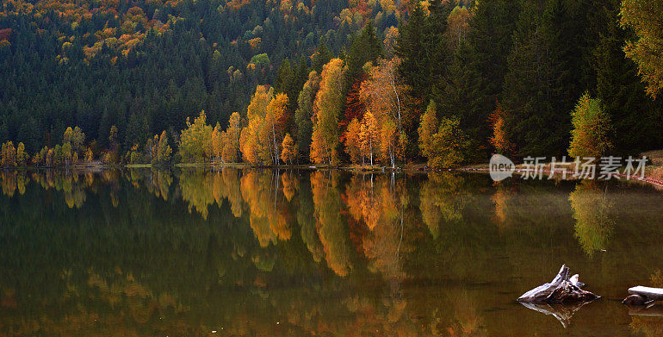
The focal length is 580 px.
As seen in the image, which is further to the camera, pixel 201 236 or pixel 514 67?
pixel 514 67

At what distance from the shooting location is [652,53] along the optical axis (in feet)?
92.7

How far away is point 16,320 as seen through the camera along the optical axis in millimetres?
9160

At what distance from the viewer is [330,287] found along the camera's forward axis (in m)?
10.9

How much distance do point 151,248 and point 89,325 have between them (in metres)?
6.95

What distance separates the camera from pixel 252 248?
50.0ft

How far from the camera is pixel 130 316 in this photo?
9374 mm

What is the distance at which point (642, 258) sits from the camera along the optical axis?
491 inches

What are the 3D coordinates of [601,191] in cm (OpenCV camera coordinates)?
(1321, 114, 2819)

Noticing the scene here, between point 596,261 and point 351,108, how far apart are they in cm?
6072

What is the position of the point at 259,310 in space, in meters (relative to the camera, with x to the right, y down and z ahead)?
(-1.17, 2.31, 9.42)

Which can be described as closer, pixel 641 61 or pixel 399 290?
pixel 399 290

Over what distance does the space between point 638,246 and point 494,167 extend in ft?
136

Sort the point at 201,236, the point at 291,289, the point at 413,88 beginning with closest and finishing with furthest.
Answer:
1. the point at 291,289
2. the point at 201,236
3. the point at 413,88

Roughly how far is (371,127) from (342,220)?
148 feet

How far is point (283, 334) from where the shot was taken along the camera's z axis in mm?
8276

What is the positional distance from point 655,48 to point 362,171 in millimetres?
39013

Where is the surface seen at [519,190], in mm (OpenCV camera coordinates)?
(9705, 1154, 29743)

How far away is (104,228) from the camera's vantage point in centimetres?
1997

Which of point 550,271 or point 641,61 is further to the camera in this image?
point 641,61

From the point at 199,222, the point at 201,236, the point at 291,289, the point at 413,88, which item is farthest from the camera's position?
the point at 413,88

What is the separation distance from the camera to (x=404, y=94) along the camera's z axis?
6617 centimetres

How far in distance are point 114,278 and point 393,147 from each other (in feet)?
172
